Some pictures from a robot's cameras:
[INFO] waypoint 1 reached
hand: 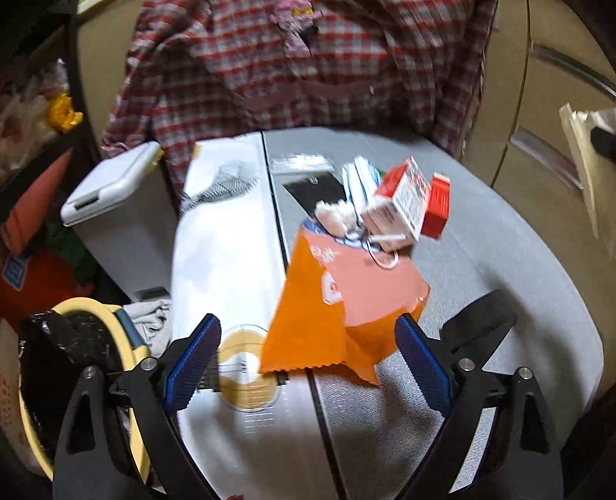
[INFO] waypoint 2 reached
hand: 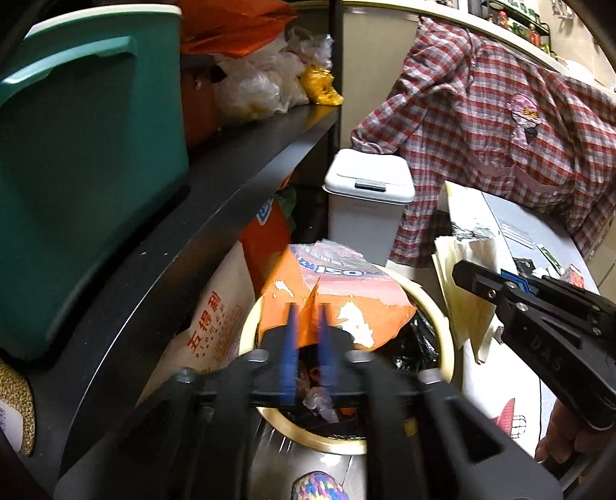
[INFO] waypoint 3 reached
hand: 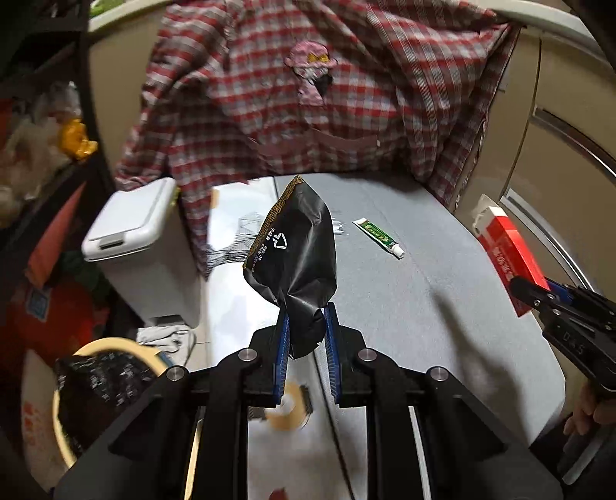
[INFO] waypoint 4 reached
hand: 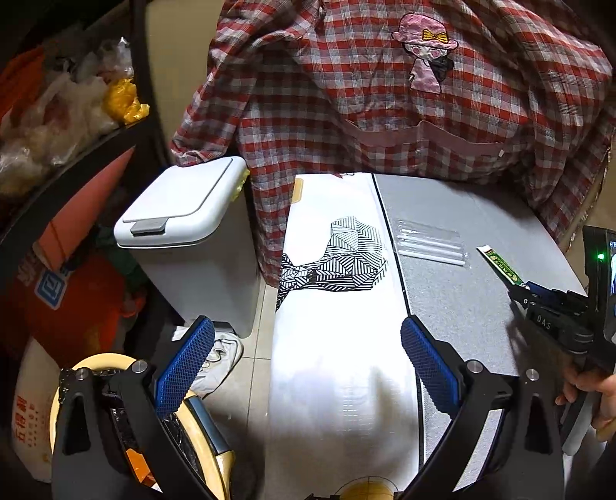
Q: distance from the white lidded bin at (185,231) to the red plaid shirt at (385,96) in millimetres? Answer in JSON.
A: {"result_mm": 400}
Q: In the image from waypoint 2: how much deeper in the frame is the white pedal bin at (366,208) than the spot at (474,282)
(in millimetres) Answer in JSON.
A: {"result_mm": 373}
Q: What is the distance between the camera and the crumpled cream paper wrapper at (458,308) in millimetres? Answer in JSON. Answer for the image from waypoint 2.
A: {"result_mm": 143}
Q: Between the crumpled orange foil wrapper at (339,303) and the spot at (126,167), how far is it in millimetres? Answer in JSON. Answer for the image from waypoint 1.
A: {"result_mm": 433}
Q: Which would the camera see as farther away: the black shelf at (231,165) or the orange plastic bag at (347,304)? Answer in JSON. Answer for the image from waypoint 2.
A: {"result": "black shelf"}
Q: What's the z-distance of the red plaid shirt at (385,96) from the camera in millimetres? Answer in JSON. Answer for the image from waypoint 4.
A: {"result_mm": 351}
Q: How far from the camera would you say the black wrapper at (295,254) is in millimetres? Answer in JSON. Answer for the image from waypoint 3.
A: {"result_mm": 116}
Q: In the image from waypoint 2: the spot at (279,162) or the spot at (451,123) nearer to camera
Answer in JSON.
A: {"result": "spot at (279,162)"}
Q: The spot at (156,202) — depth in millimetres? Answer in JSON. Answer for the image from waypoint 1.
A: {"result_mm": 420}
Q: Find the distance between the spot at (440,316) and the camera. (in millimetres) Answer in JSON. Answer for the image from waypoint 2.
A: {"result_mm": 292}
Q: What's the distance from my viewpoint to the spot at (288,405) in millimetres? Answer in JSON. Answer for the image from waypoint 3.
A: {"result_mm": 201}
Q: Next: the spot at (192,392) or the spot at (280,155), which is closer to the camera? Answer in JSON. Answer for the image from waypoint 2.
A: {"result": "spot at (192,392)"}
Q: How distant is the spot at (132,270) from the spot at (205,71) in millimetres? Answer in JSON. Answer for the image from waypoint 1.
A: {"result_mm": 461}
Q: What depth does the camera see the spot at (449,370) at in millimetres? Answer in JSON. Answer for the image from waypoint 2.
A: {"result_mm": 231}
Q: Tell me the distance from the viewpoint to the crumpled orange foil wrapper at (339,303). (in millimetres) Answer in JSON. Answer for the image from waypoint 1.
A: {"result_mm": 147}
